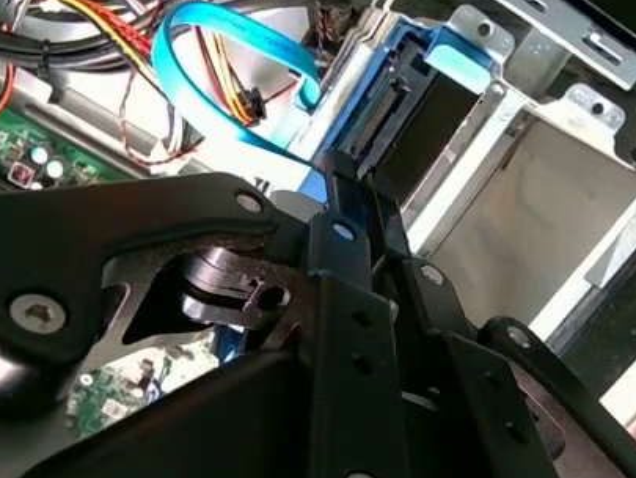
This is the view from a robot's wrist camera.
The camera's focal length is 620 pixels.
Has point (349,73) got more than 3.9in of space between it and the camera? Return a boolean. true
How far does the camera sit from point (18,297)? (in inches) about 2.8in
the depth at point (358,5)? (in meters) about 0.262m
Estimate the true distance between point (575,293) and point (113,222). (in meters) about 0.125m
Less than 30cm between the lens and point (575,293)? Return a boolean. true
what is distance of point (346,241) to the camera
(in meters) about 0.119m
